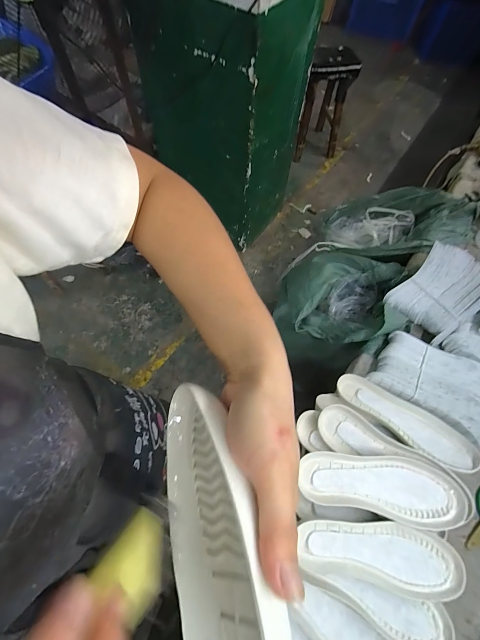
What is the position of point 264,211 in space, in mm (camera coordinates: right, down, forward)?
(129, -559, 1545)

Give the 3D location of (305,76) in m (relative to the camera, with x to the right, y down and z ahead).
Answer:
(0.256, -0.954, 1.173)

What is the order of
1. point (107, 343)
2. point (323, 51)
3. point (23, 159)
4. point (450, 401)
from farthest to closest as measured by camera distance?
point (323, 51), point (107, 343), point (450, 401), point (23, 159)

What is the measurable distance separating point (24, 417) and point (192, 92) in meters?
1.246

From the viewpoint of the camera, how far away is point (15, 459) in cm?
21.0

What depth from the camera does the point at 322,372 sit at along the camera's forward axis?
2.875ft

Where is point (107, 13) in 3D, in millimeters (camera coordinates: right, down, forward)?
(-456, -1053, 1029)

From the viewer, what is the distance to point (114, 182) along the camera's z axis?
0.760ft

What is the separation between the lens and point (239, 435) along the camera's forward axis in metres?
0.182

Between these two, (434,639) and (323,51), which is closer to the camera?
(434,639)

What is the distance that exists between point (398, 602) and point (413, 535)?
0.099 meters

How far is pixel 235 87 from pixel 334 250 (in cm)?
61.6

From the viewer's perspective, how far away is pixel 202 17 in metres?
0.872

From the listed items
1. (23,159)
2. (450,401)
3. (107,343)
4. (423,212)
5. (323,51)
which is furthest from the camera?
(323,51)

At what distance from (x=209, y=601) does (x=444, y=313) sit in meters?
0.696

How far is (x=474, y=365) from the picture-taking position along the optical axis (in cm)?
61.7

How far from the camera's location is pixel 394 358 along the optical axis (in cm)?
63.7

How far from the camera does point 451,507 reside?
0.479 m

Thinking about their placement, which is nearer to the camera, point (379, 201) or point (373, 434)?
point (373, 434)

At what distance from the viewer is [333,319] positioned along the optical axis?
860 millimetres

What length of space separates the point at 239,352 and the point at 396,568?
49.8 cm

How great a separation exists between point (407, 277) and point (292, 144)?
1042 millimetres

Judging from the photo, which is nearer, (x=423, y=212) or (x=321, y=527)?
(x=321, y=527)
